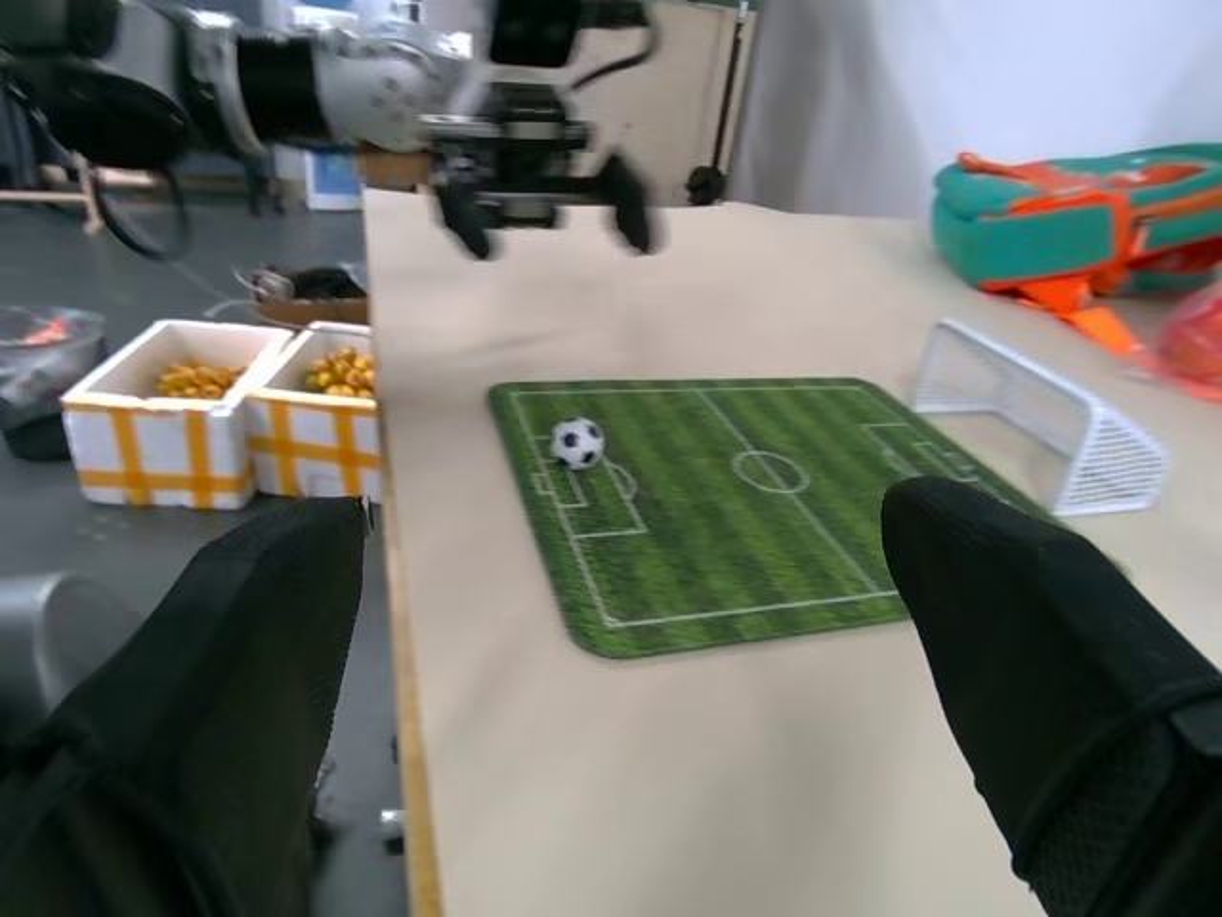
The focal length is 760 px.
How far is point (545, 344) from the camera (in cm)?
44.6
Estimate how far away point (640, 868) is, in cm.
17.2
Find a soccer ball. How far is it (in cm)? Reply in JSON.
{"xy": [579, 444], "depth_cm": 32.0}
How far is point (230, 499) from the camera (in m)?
1.528
